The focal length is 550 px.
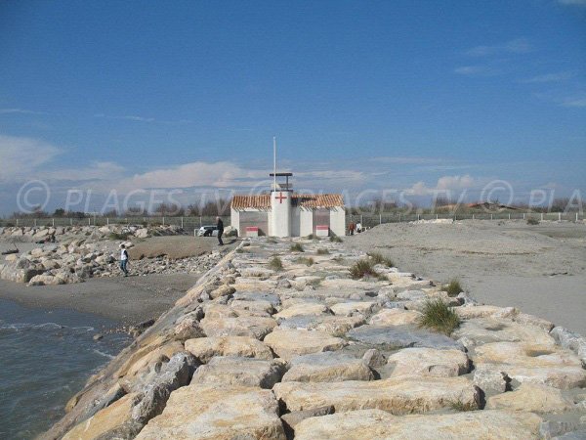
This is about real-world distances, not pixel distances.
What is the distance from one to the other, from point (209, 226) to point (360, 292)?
2890 cm

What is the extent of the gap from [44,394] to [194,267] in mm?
13400

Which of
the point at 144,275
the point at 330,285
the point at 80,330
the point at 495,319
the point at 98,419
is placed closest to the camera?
the point at 98,419

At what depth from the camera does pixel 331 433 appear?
103 inches

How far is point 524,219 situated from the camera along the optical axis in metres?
43.8

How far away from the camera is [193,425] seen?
2744 mm

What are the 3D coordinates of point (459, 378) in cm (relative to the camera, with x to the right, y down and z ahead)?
(100, 95, 328)

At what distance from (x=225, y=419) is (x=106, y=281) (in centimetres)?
1725

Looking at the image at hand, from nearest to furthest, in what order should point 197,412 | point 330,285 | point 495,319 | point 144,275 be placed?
point 197,412, point 495,319, point 330,285, point 144,275

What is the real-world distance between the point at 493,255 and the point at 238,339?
1401 centimetres

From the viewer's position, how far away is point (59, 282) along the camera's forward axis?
60.7 ft

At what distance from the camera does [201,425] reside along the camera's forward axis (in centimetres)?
273

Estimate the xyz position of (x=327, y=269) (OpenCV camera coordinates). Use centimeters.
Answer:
(63, 90, 999)

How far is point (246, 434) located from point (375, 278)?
6.03 m

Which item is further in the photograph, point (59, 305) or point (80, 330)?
point (59, 305)

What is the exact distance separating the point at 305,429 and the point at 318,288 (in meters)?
4.91

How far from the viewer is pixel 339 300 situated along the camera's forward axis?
6.41 meters

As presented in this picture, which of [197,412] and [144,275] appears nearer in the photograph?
[197,412]

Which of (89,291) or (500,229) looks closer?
(89,291)

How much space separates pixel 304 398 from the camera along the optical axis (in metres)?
3.05

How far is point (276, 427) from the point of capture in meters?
2.66

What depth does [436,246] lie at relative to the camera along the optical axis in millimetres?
19516

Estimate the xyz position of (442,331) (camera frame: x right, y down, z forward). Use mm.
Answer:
(1295, 966, 4727)
